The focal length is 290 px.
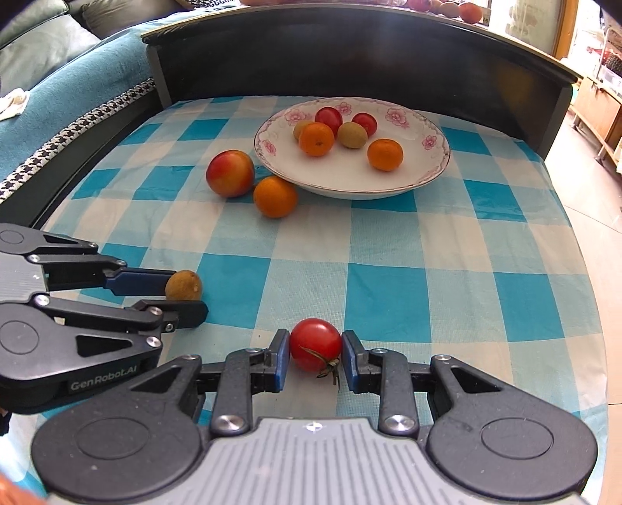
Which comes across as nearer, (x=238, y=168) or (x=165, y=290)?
(x=165, y=290)

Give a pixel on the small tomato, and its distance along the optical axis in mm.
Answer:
(314, 347), 132 mm

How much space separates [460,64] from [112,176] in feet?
1.468

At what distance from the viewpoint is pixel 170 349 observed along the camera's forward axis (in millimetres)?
168

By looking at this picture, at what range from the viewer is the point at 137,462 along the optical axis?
0.038 meters

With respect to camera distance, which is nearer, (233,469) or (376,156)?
(233,469)

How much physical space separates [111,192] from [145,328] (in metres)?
0.235

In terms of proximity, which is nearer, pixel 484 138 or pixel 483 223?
pixel 483 223

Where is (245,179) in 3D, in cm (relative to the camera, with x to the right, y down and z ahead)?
(-5.7, -7.6, 22.8)

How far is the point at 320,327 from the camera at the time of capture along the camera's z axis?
0.446 ft

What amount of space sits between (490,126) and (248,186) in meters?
0.334

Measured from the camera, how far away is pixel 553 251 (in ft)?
0.626

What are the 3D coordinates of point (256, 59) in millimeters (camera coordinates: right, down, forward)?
(-82, -295, 320)

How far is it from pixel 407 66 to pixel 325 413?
1.240ft

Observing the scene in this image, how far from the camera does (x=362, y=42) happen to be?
0.891 ft

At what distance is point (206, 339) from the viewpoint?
0.173 meters

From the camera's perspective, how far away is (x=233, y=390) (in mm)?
71

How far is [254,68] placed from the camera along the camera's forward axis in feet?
1.095
